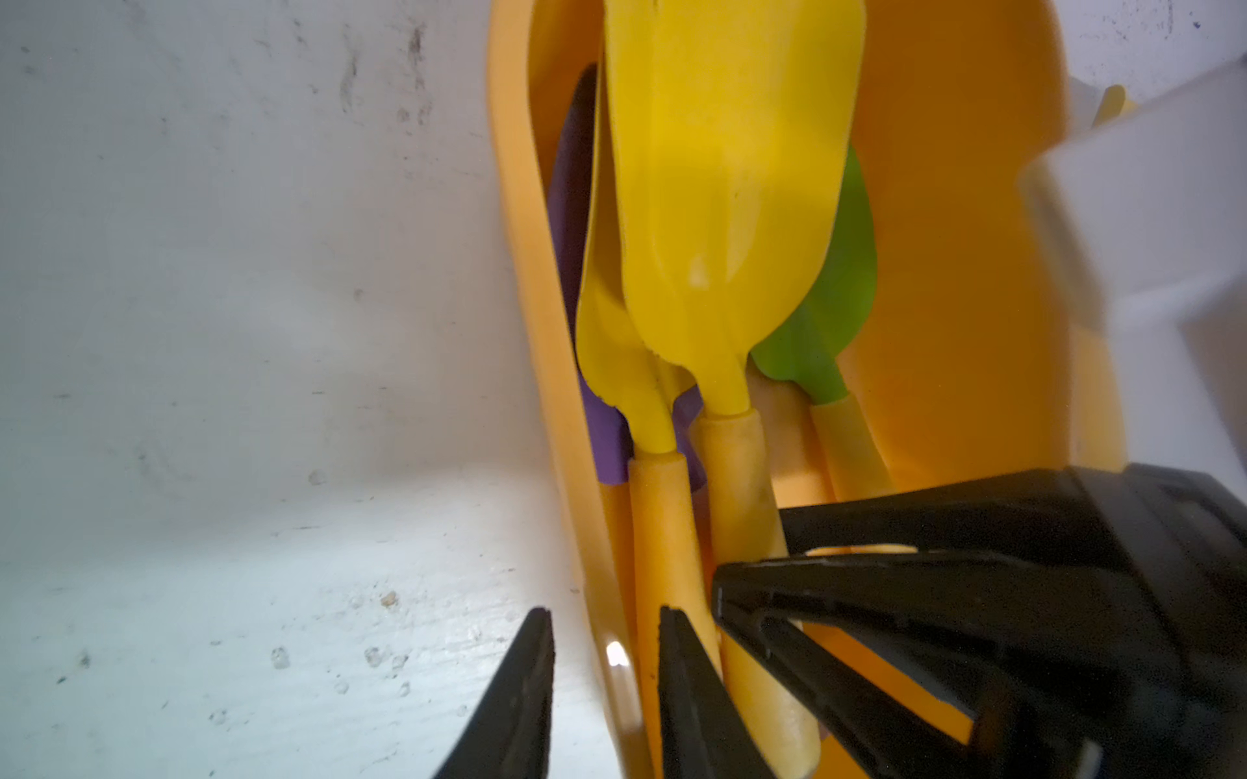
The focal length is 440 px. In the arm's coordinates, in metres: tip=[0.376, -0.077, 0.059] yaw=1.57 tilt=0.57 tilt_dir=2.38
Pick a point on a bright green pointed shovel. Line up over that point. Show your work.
Bright green pointed shovel: pixel (799, 350)
Where the gripper would land: (553, 541)
Offset right in the picture ≈ 0.094 m
Offset up in the picture ≈ 0.058 m
Picture right, in the arm's axes = (cos(yaw), sin(yaw)) = (cos(1.57), sin(1.57)) = (0.001, 1.000)
Picture up, in the arm's axes = (-sin(yaw), cos(yaw)) = (-1.000, 0.001)
Move = offset right * picture right + offset up * picture up = 0.094 * (0.001, 1.000) + 0.058 * (-1.000, 0.001) = (-0.058, 0.094) m
Target = tip + move = (0.376, -0.077) + (-0.058, 0.094) = (0.318, 0.017) m
Length of the move = sqrt((-0.058)^2 + 0.094^2) = 0.110 m
Lined up already (within 0.02 m)? 0.110 >= 0.02, so no
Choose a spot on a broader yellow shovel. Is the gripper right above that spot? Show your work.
Broader yellow shovel: pixel (729, 76)
Where the gripper would land: (553, 541)
Offset right in the picture ≈ 0.031 m
Offset up in the picture ≈ 0.117 m
Picture right, in the arm's axes = (cos(yaw), sin(yaw)) = (cos(1.57), sin(1.57)) = (0.001, 1.000)
Picture up, in the arm's axes = (-sin(yaw), cos(yaw)) = (-1.000, 0.001)
Move = offset right * picture right + offset up * picture up = 0.031 * (0.001, 1.000) + 0.117 * (-1.000, 0.001) = (-0.117, 0.031) m
Target = tip + move = (0.376, -0.077) + (-0.117, 0.031) = (0.259, -0.046) m
Length of the move = sqrt((-0.117)^2 + 0.031^2) = 0.121 m
Lined up (within 0.02 m)? 0.121 >= 0.02, so no
